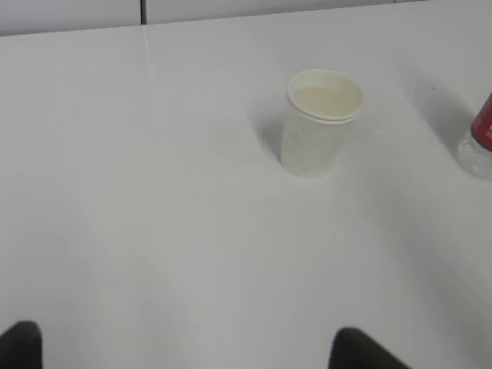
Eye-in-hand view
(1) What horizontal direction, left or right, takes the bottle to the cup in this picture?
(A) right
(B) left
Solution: (B) left
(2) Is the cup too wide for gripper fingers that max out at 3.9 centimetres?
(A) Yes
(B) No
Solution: (A) Yes
